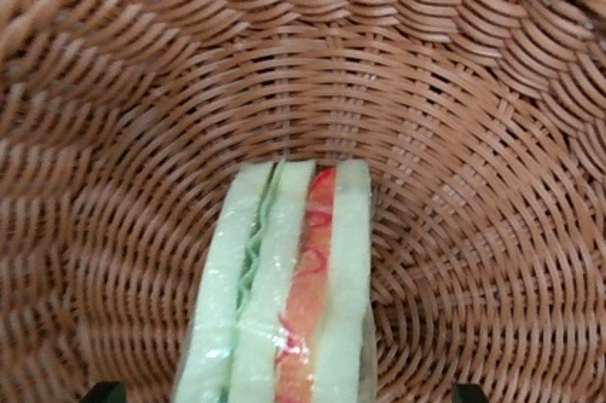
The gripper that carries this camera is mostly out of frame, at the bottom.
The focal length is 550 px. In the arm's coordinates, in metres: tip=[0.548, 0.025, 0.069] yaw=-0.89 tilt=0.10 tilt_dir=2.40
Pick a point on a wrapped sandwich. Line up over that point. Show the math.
Wrapped sandwich: pixel (281, 379)
Where the gripper would land: (293, 392)
Error right in the picture ≈ -0.001 m
Error up in the picture ≈ 0.012 m
Picture right, in the arm's axes = (cos(yaw), sin(yaw)) = (cos(-0.89), sin(-0.89)) = (0.629, -0.777)
Picture up, in the arm's axes = (-sin(yaw), cos(yaw)) = (0.777, 0.629)
Move = error right · picture right + error up · picture up = -0.001 · (0.629, -0.777) + 0.012 · (0.777, 0.629) = (0.009, 0.008) m
New position = tip + move = (0.548, 0.025) + (0.009, 0.008) = (0.557, 0.033) m
Distance to move = √(0.009² + 0.008²) = 0.012 m
Lined up before moving (within 0.02 m)? 0.012 < 0.02, so yes
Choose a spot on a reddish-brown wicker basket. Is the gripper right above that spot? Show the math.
Reddish-brown wicker basket: pixel (559, 180)
Where the gripper would land: (293, 392)
Error right in the picture ≈ 0.089 m
Error up in the picture ≈ 0.056 m
Picture right, in the arm's axes = (cos(yaw), sin(yaw)) = (cos(-0.89), sin(-0.89)) = (0.629, -0.777)
Picture up, in the arm's axes = (-sin(yaw), cos(yaw)) = (0.777, 0.629)
Move = error right · picture right + error up · picture up = 0.089 · (0.629, -0.777) + 0.056 · (0.777, 0.629) = (0.099, -0.034) m
New position = tip + move = (0.548, 0.025) + (0.099, -0.034) = (0.647, -0.009) m
Distance to move = √(0.099² + (-0.034)²) = 0.105 m
Lined up (within 0.02 m)? 0.105 ≥ 0.02, so no
